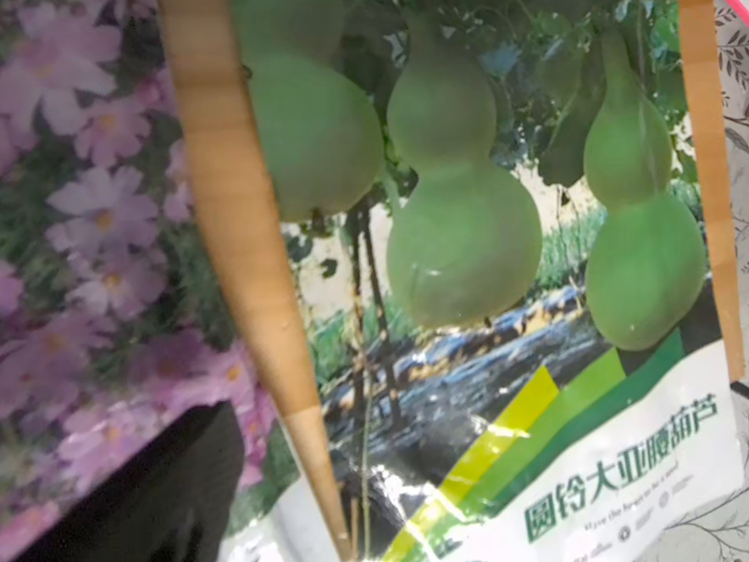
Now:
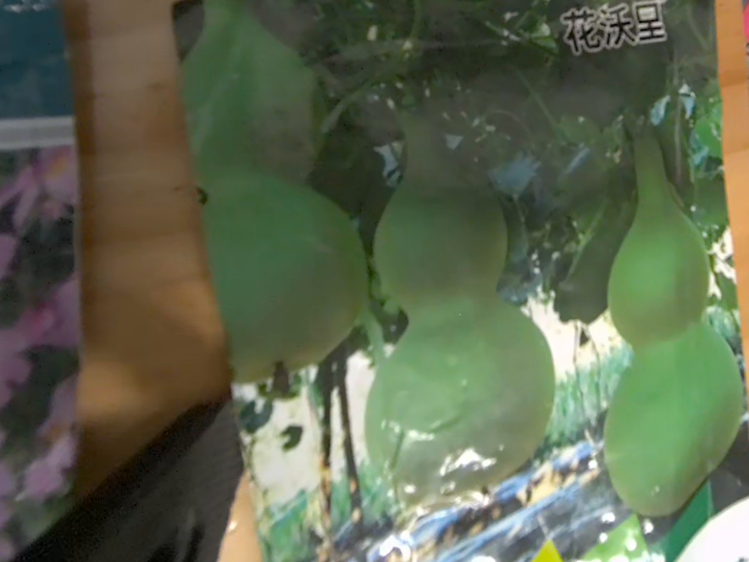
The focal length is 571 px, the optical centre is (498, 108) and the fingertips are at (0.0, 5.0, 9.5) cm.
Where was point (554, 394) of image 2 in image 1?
[541, 245]
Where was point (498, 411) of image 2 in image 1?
[495, 255]
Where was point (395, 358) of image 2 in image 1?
[408, 209]
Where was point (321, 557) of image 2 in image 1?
[357, 365]
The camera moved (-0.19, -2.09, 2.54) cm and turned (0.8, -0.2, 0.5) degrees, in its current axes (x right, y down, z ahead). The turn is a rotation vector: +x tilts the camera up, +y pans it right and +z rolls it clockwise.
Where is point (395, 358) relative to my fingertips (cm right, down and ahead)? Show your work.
Match in image 1: (408, 209)
Lens distortion: small
Corrected for the turn = (408, 209) rotated by (-0.8, 0.2, -0.5) degrees = (411, 218)
Shift in y = 218 - 358 = -140 px
Pixels from centre = 218 - 108 = 110 px
Depth = (focal length · move down - pixels from centre · move ahead) / shift = (571 · (-2.09) - 110 · 2.54) / (-140) = (-1193.39 - 279.4) / (-140) = -1472.79 / (-140) = 10.5 cm
Right of the camera ≈ -1.9 cm
Down from the camera ≈ 4.3 cm
Offset = (right, down, depth) - fingertips = (-1.9, 4.3, 10.5) - (0.0, 5.0, 9.5) = (-1.9, -0.7, 1.0) cm
Would the fingertips close on that exact spot? maybe
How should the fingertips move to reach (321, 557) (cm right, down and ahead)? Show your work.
Match in image 1: (357, 365)
Lens distortion: small
Corrected for the turn = (357, 365) rotated by (-0.8, 0.2, -0.5) degrees = (361, 376)
Shift in y = 376 - 557 = -181 px
Pixels from centre = 376 - 108 = 268 px
Depth = (focal length · move down - pixels from centre · move ahead) / shift = (571 · (-2.09) - 268 · 2.54) / (-181) = (-1193.39 - 680.72) / (-181) = -1874.11 / (-181) = 10.4 cm
Right of the camera ≈ -3.2 cm
Down from the camera ≈ 7.7 cm
Offset = (right, down, depth) - fingertips = (-3.2, 7.7, 10.4) - (0.0, 5.0, 9.5) = (-3.2, 2.7, 0.9) cm
Would the fingertips close on that exact spot? no
